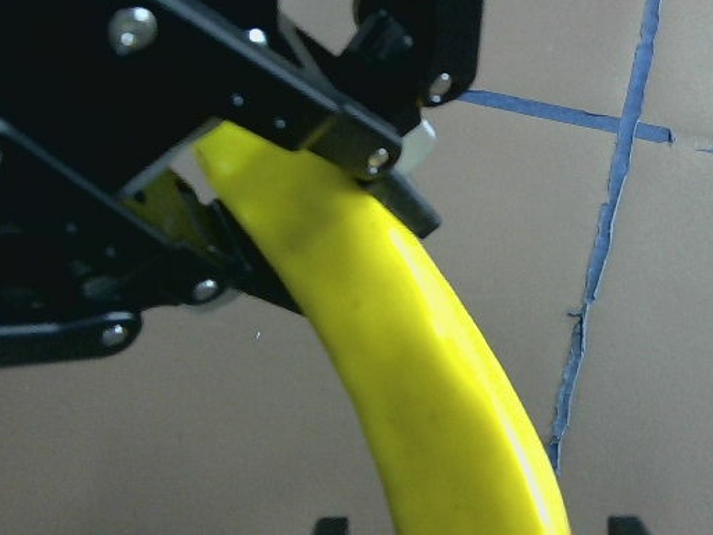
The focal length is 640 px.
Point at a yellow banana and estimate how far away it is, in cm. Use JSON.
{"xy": [451, 437], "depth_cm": 12.6}
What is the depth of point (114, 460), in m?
0.321
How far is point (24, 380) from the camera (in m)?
0.343
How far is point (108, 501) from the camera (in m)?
0.314
